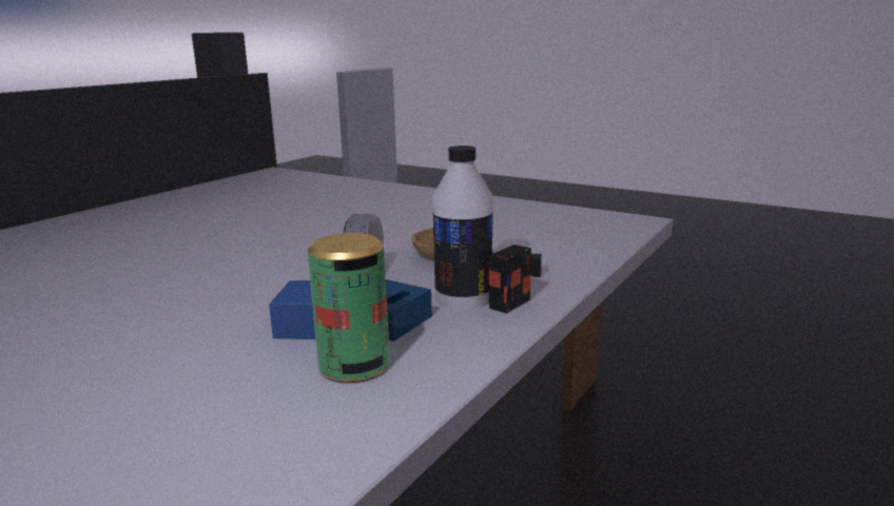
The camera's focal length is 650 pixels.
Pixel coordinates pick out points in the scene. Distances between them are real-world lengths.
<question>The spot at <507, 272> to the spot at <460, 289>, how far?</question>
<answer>0.058 meters</answer>
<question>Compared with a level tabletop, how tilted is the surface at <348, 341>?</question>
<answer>90°</answer>
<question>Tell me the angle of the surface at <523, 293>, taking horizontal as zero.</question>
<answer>90°</answer>
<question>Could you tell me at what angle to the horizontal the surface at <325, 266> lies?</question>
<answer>90°</answer>
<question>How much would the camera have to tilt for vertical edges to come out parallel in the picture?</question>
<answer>19°</answer>
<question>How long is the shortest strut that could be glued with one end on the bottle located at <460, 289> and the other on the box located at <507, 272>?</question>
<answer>0.008 meters</answer>
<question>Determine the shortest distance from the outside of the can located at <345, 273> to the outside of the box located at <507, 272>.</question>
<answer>0.153 meters</answer>
